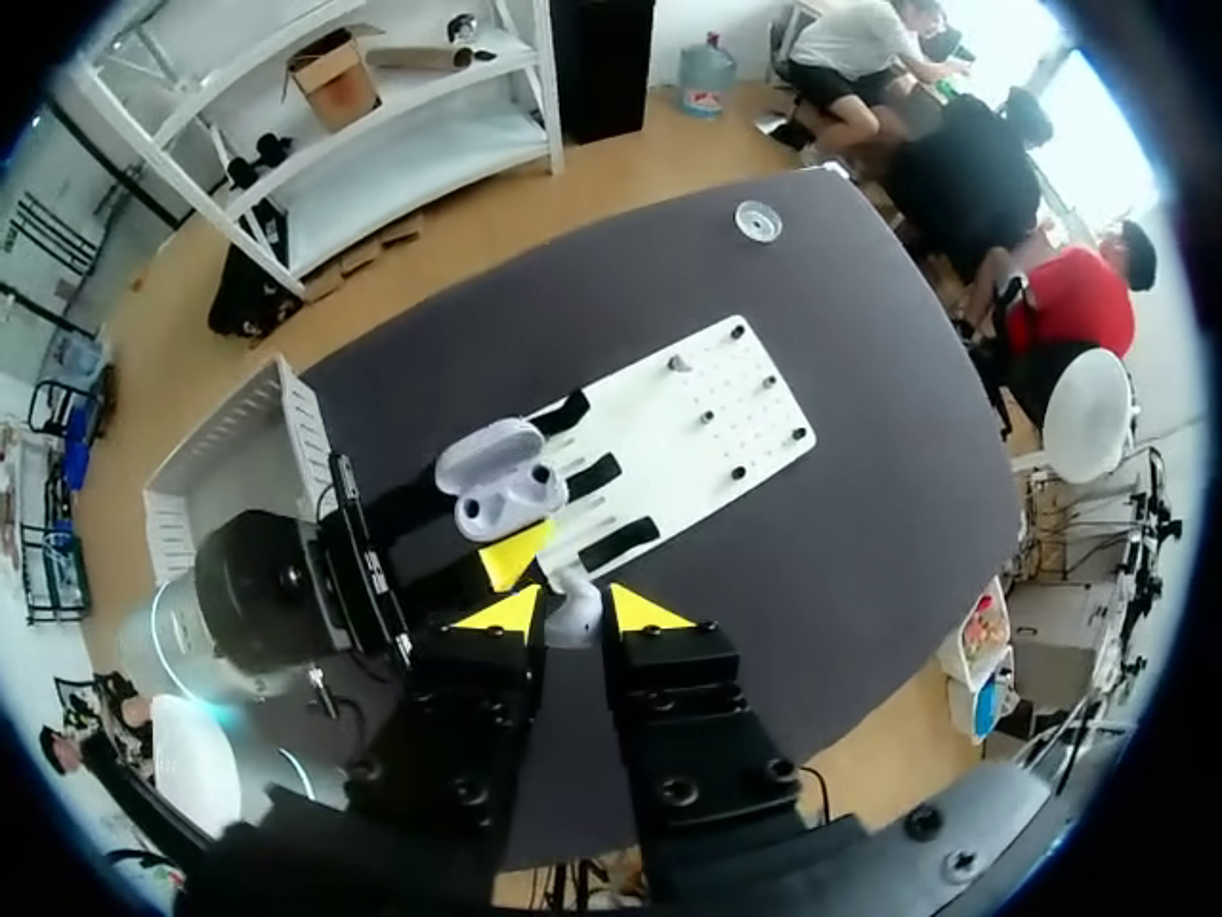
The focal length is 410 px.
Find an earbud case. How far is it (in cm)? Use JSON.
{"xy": [493, 488], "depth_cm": 16.7}
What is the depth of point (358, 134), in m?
0.764
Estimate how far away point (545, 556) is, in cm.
34.9
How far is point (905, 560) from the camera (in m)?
0.347
